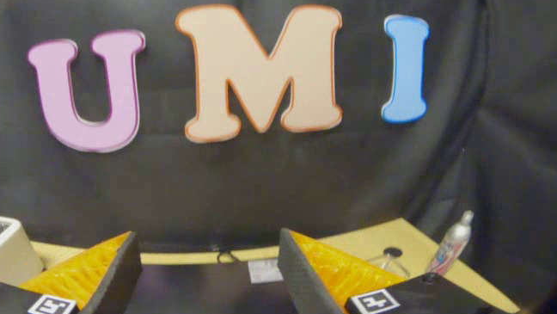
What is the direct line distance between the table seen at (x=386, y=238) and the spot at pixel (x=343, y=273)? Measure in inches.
Estimated: 29 in.
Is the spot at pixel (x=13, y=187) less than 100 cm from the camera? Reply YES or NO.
YES
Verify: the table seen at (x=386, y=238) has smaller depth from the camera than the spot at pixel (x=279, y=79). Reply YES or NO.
NO
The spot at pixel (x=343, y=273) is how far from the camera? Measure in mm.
105 mm, roughly.
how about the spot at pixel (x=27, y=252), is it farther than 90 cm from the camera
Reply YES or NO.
NO
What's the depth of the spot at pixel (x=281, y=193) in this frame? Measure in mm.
Estimated at 692 mm.
